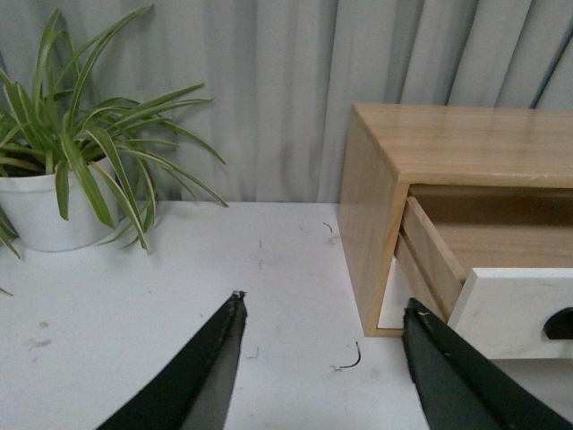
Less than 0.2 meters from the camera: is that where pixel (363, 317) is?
No.
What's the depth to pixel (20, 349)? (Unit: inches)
16 inches.
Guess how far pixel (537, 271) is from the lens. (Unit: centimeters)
22 centimeters.
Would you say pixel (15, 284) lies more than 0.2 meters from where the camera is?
Yes.
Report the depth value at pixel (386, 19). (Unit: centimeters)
51 centimeters.
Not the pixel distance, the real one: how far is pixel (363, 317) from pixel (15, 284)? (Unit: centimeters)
47 centimeters.
